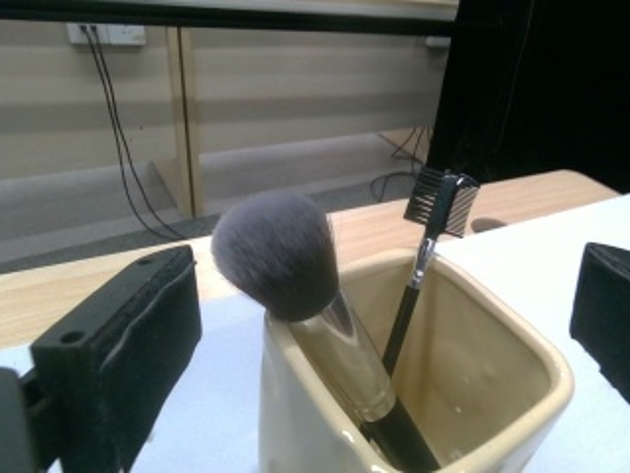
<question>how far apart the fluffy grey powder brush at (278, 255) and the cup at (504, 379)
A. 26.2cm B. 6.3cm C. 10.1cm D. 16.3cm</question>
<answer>C. 10.1cm</answer>
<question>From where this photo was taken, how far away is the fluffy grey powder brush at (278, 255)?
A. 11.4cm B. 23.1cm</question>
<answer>A. 11.4cm</answer>
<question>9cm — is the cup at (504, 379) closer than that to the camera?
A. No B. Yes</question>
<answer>A. No</answer>
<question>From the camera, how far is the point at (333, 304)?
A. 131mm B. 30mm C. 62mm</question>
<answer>A. 131mm</answer>
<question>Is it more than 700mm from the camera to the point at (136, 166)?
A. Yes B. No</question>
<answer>A. Yes</answer>
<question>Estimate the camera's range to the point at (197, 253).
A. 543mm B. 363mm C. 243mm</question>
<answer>B. 363mm</answer>
